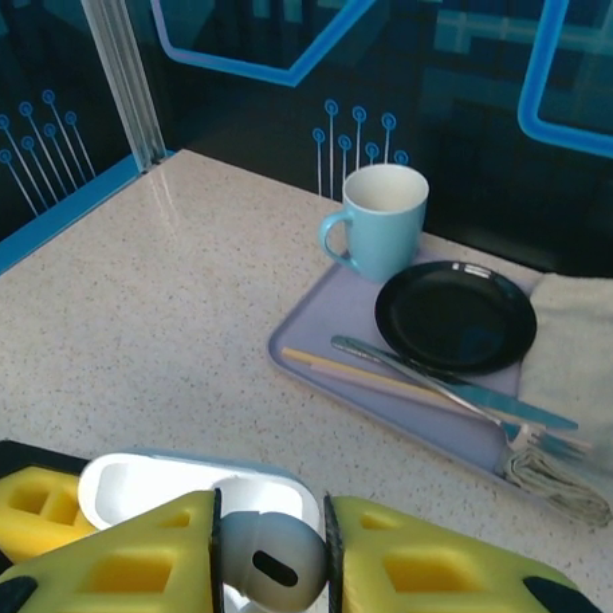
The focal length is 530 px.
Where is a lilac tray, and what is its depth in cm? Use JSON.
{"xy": [337, 307], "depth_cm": 55.6}
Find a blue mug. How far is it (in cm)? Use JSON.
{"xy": [381, 215], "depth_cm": 48.9}
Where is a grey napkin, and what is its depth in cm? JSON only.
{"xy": [581, 369], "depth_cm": 45.1}
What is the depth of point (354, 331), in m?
0.53
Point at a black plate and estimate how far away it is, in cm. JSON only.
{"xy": [450, 315], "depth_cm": 52.0}
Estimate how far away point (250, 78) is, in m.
0.65
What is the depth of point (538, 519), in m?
0.40
